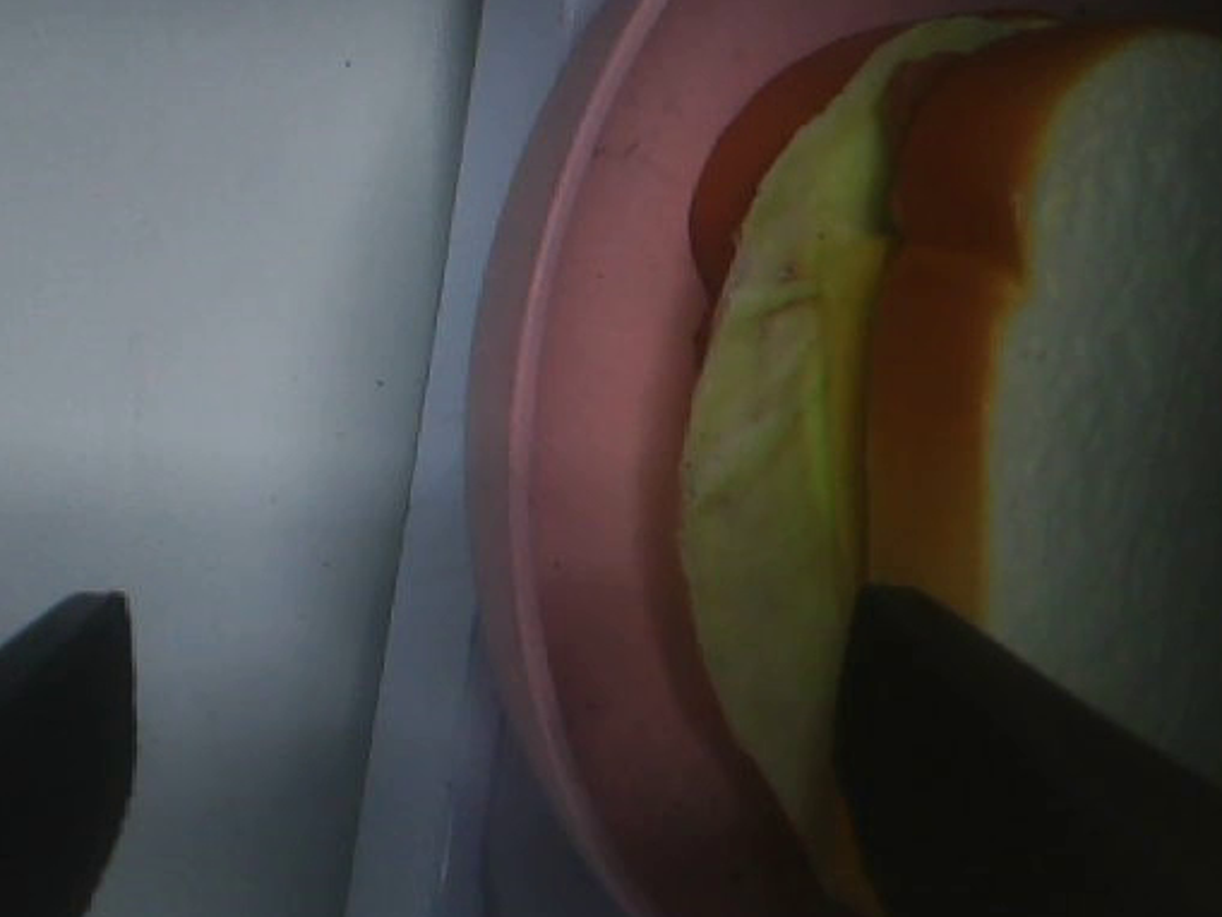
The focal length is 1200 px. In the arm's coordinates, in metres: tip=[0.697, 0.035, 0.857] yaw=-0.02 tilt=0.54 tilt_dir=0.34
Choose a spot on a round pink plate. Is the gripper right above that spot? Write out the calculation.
Round pink plate: pixel (601, 438)
Where the gripper would land: (178, 441)
Error right in the picture ≈ 0.047 m
Error up in the picture ≈ 0.009 m
Picture right, in the arm's axes = (cos(yaw), sin(yaw)) = (cos(-0.02), sin(-0.02)) = (1.000, -0.020)
Picture up, in the arm's axes = (-sin(yaw), cos(yaw)) = (0.020, 1.000)
Move = error right * picture right + error up * picture up = 0.047 * (1.000, -0.020) + 0.009 * (0.020, 1.000) = (0.047, 0.008) m
New position = tip + move = (0.697, 0.035) + (0.047, 0.008) = (0.744, 0.043) m
Length of the move = sqrt(0.047^2 + 0.008^2) = 0.048 m
Lined up (within 0.02 m)? 0.048 >= 0.02, so no
